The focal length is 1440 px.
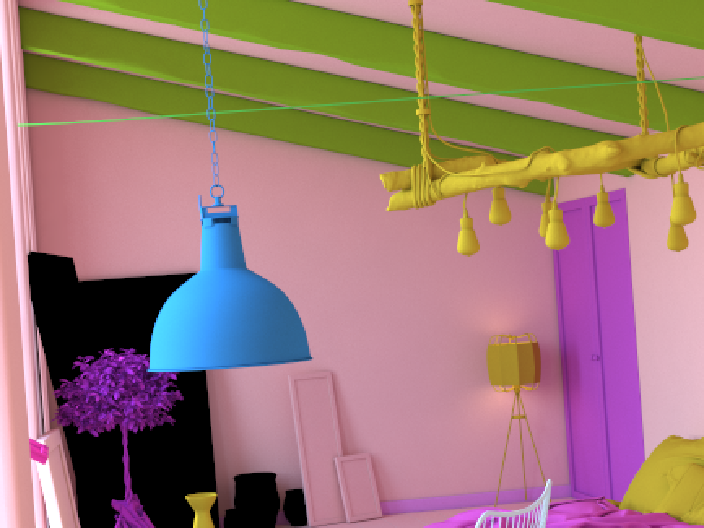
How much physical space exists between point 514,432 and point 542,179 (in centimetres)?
610

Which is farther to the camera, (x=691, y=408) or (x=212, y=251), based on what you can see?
(x=691, y=408)

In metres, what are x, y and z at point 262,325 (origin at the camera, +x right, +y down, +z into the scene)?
(-0.27, 0.19, 4.37)

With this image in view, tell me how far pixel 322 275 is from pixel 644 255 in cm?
284

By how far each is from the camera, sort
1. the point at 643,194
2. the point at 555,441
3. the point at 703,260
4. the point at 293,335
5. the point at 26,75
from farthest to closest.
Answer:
the point at 555,441, the point at 26,75, the point at 643,194, the point at 703,260, the point at 293,335

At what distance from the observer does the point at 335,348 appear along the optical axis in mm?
12431

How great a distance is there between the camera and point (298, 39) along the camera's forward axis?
870 centimetres

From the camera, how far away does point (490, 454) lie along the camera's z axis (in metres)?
12.7

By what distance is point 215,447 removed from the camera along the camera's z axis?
12181 mm

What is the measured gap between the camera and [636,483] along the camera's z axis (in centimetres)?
982

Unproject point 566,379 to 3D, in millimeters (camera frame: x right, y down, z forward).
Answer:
(1869, 1014, 12762)

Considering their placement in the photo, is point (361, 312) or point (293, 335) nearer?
point (293, 335)

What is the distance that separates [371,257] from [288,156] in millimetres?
1127

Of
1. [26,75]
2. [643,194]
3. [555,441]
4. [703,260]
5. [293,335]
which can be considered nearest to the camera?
[293,335]

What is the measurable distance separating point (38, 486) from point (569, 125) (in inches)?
271

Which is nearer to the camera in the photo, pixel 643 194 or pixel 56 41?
pixel 56 41

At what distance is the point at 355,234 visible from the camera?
12505 millimetres

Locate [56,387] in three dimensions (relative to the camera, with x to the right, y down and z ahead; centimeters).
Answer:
(-133, 55, 638)

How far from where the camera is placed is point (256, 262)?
1232cm

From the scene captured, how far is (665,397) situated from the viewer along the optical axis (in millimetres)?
10745

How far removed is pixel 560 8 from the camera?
6.92 meters

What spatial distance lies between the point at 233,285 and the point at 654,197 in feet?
22.4

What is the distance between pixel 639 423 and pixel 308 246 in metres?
3.16
